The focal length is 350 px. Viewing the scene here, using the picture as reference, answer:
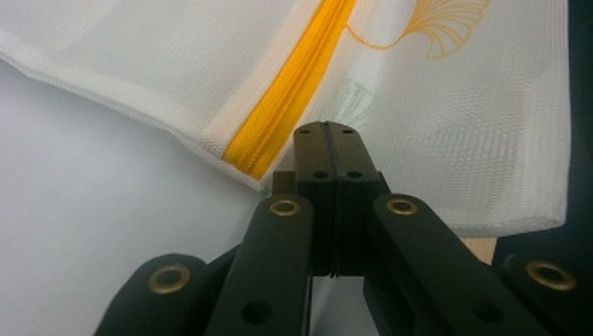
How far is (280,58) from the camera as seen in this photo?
0.12 metres

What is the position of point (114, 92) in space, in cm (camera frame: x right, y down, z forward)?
(-5.9, -2.4, 11.3)

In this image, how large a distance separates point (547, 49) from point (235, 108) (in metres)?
0.09

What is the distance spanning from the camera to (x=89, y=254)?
0.10m

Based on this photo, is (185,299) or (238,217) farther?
(238,217)

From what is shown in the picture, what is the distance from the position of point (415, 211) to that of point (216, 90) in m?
0.08

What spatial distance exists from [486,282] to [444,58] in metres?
0.08

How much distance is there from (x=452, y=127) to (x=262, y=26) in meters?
0.08

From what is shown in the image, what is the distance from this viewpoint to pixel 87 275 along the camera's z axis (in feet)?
0.31

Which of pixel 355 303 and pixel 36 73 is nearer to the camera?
pixel 355 303

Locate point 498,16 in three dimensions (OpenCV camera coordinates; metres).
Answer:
(0.063, -0.047, 0.106)

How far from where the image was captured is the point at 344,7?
138 mm

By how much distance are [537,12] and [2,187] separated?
0.17m

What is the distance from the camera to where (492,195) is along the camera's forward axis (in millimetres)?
87

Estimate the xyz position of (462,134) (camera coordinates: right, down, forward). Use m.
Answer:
(0.046, -0.009, 0.095)

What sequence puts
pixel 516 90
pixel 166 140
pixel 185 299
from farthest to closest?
pixel 166 140 > pixel 516 90 > pixel 185 299

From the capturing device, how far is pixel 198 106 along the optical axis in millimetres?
111

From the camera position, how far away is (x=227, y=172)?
10.7 cm

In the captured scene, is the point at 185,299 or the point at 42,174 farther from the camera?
the point at 42,174

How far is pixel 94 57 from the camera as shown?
0.393ft

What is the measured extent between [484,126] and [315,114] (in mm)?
49

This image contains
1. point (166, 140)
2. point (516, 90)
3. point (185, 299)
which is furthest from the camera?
point (166, 140)

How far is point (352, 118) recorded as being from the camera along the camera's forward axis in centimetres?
11.1
